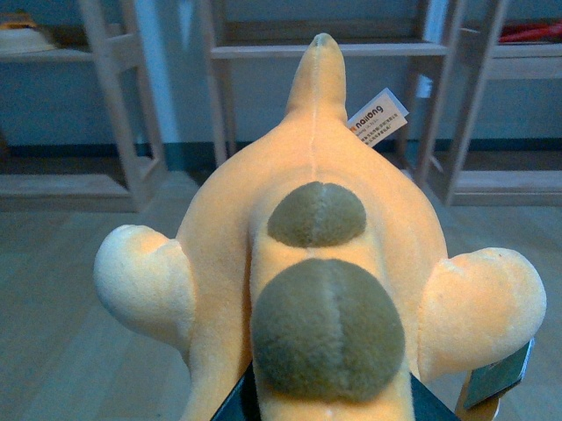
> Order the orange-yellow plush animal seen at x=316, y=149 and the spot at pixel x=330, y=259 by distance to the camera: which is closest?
That would be the spot at pixel x=330, y=259.
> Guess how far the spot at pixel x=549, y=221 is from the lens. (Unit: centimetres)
About 107.2 cm from the camera.
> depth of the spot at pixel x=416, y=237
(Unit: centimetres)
The depth is 12.1 cm.
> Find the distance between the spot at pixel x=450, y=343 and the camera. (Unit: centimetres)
About 11.5 cm.
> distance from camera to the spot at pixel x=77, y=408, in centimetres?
About 63.3 cm.
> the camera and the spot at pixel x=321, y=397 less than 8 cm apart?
Yep
